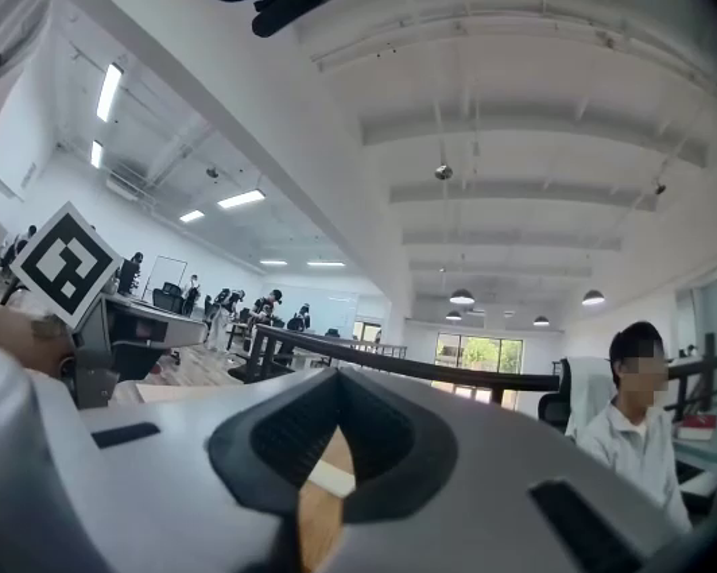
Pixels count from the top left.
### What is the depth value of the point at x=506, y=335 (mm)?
Approx. 5281 millimeters.

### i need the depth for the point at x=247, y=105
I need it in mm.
Approx. 927 millimeters.

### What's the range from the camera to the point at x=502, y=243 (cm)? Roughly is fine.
Approx. 381 centimeters.

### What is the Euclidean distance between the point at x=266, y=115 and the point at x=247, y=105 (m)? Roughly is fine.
Approx. 0.17 meters.

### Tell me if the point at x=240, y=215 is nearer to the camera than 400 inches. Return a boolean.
True

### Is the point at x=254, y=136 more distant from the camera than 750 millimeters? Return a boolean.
True

